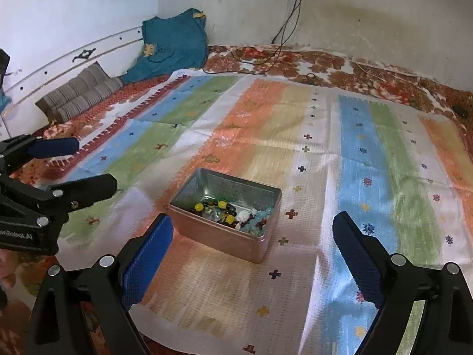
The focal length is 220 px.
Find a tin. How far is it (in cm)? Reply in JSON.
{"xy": [218, 239], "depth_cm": 27.3}
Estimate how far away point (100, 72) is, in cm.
77.8
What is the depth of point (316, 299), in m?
0.224
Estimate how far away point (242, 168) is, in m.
0.438
